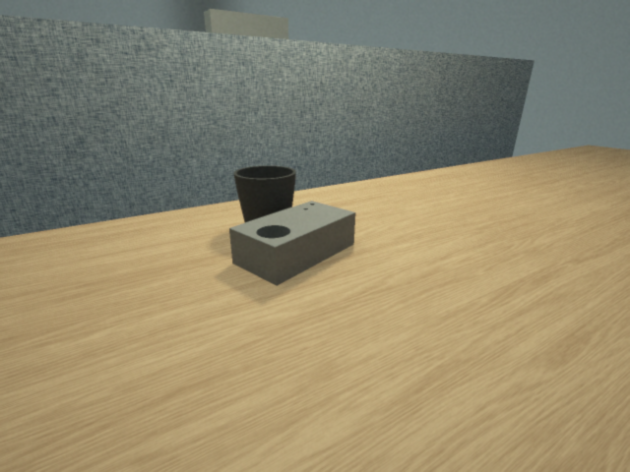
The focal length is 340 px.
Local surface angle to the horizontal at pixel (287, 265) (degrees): 90
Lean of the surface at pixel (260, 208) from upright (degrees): 8
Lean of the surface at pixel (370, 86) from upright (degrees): 0
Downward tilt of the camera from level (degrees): 23
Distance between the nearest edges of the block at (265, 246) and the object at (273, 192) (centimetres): 1.5
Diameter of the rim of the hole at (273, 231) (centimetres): 3.6
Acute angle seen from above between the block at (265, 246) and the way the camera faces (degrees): 41
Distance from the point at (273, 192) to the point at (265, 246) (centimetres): 11.2
